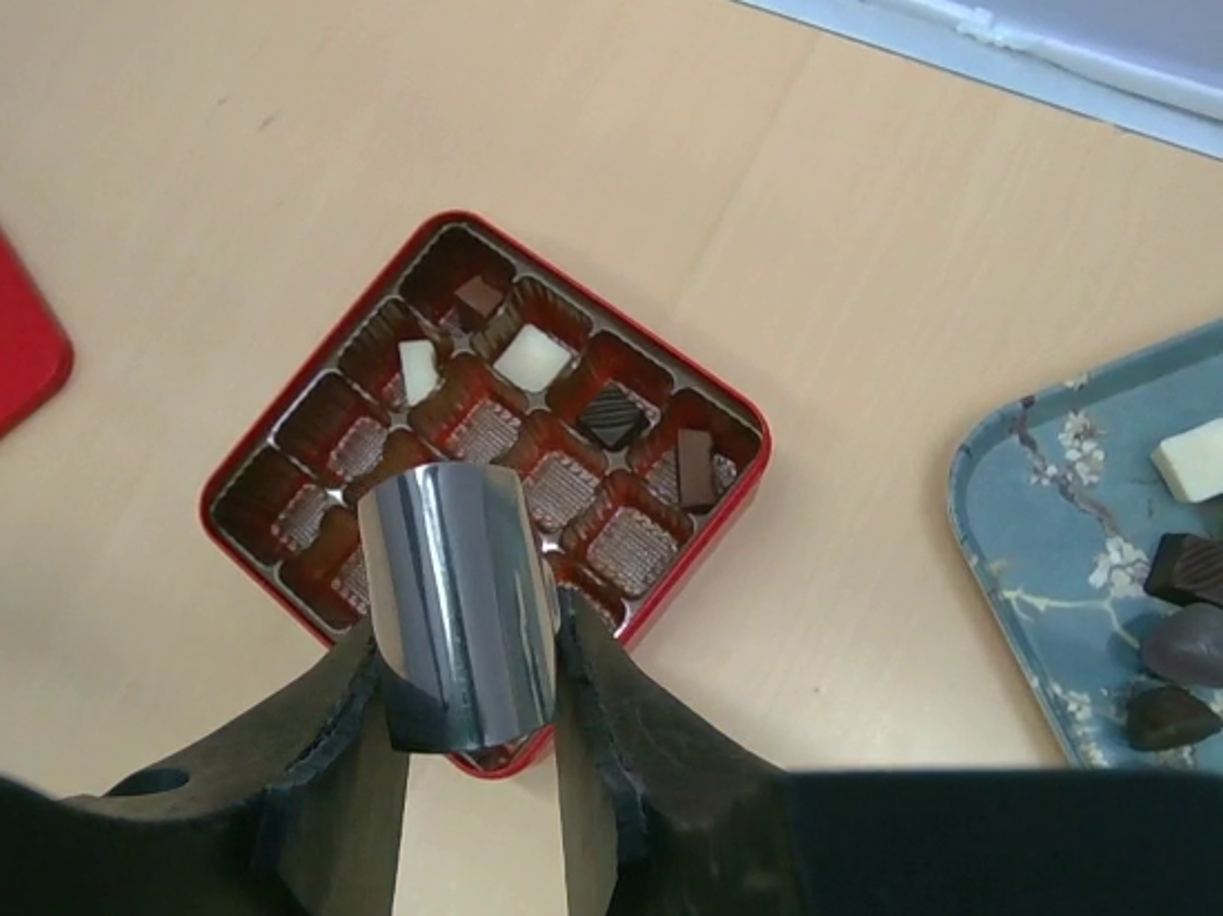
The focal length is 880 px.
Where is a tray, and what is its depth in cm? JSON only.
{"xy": [1061, 505], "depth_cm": 36.6}
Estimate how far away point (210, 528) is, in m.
0.374
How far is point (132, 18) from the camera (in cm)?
51.9
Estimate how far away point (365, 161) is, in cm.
46.7
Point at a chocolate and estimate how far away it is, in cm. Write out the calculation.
Location: (1166, 717)
Edge pixels: (1167, 688), (1176, 745)
Apparent span = √((1176 - 1167)² + (745 - 688)²) = 58 px
True span ≈ 2.2 cm
Depth = focal length · true span / apparent span = 880 · 2.2 / 58 = 33.4 cm
